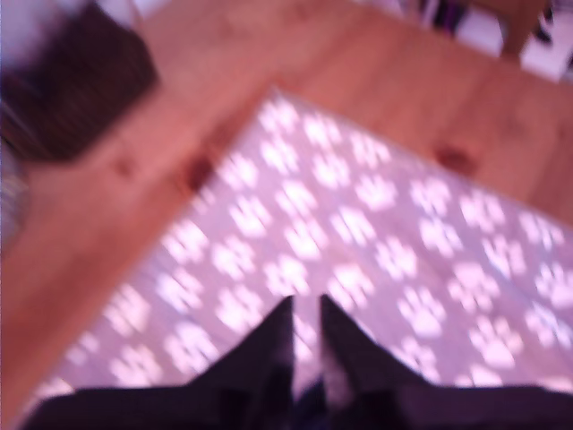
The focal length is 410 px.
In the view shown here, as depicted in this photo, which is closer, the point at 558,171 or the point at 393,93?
the point at 558,171

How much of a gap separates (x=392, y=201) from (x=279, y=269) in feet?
0.437

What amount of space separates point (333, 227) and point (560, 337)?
7.98 inches

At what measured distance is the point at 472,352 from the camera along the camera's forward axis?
0.317 metres

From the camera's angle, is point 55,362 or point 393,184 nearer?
point 55,362

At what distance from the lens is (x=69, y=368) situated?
0.325 metres

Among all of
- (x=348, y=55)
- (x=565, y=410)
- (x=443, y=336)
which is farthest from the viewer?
(x=348, y=55)

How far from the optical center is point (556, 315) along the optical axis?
1.084 ft

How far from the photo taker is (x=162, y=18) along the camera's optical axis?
0.618 m

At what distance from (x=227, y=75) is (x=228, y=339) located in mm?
350

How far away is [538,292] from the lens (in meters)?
0.342

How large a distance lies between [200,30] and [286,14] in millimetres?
131

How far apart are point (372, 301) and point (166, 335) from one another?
17.4 cm

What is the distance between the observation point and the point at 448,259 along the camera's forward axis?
0.364 meters

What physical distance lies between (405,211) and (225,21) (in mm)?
410

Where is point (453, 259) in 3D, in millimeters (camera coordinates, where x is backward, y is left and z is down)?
(-364, -150, 39)

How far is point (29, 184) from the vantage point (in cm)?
43.9

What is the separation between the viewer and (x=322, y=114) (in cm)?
48.4

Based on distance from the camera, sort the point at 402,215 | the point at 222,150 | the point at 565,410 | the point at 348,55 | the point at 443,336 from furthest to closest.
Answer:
the point at 348,55
the point at 222,150
the point at 402,215
the point at 443,336
the point at 565,410

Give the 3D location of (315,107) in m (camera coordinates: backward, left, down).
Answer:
(-0.492, -0.036, -0.131)

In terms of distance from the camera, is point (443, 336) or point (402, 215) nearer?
point (443, 336)

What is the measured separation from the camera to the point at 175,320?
13.55 inches

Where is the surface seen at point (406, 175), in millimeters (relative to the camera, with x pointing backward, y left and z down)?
(-423, -126, -42)
